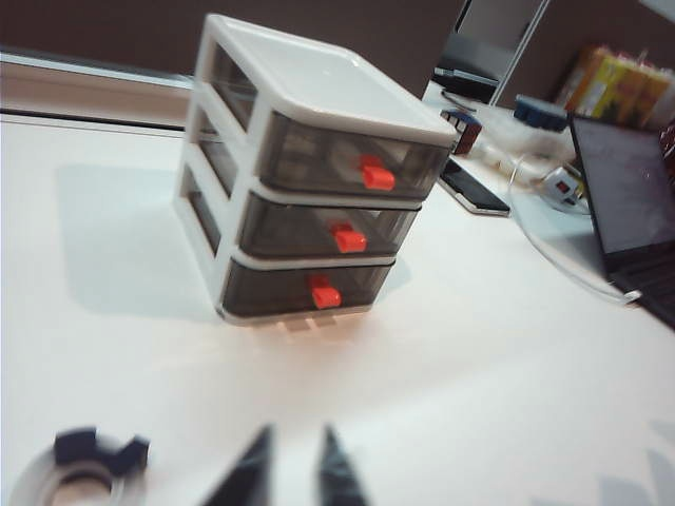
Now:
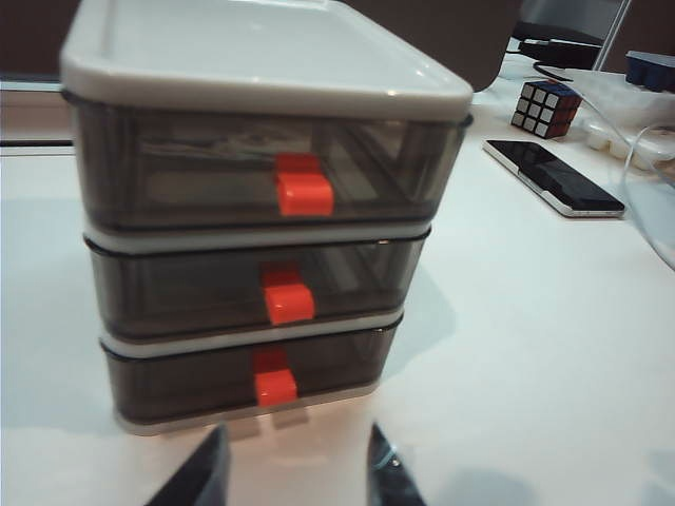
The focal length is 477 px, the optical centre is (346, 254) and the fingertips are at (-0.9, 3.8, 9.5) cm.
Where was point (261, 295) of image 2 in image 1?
[328, 237]
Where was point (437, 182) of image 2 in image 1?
[431, 178]
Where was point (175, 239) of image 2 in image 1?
[300, 197]
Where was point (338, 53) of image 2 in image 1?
[379, 97]
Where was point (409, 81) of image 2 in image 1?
[425, 122]
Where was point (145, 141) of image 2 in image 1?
[288, 139]
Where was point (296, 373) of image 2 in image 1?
[338, 290]
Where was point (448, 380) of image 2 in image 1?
[412, 306]
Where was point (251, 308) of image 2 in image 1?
[318, 245]
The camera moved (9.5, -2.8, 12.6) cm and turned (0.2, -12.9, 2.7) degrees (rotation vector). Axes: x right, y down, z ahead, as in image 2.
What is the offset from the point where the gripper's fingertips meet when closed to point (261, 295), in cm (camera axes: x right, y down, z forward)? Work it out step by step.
In image 1: (328, 237)
Lens distortion: small
With the camera's turn undone = (328, 237) rotated by (-0.2, 12.9, -2.7) degrees = (436, 237)
Disparity in x = 436 - 261 = 175 px
Pixels from centre = 436 - 346 = 90 px
Depth = (focal length · move right - pixels from centre · move ahead) / disparity = (477 · 9.5 - 90 · 12.6) / 175 = (4531.5 - 1134) / 175 = 3397.5 / 175 = 19.4 cm
Right of the camera = (x - centre x) · depth / focal length = (261 - 346) · 19.4 / 477 = -3.5 cm
Down from the camera = (y - centre y) · depth / focal length = (295 - 254) · 19.4 / 477 = 1.7 cm
Offset = (right, down, depth) - fingertips = (-3.5, 1.7, 19.4) - (-0.9, 3.8, 9.5) = (-2.6, -2.1, 9.9) cm
If I closed now, would that point be between the fingertips? no
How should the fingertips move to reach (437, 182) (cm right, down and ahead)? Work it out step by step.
In image 1: (431, 178)
Lens distortion: small
With the camera's turn undone = (431, 178) rotated by (-0.2, 12.9, -2.7) degrees = (544, 168)
Disparity in x = 544 - 437 = 107 px
Pixels from centre = 544 - 346 = 198 px
Depth = (focal length · move right - pixels from centre · move ahead) / disparity = (477 · 9.5 - 198 · 12.6) / 107 = (4531.5 - 2494.8) / 107 = 2036.7 / 107 = 19.0 cm
Right of the camera = (x - centre x) · depth / focal length = (437 - 346) · 19.0 / 477 = 3.6 cm
Down from the camera = (y - centre y) · depth / focal length = (182 - 254) · 19.0 / 477 = -2.9 cm
Offset = (right, down, depth) - fingertips = (3.6, -2.9, 19.0) - (-0.9, 3.8, 9.5) = (4.5, -6.7, 9.5) cm
If I closed now, would that point be between the fingertips? no
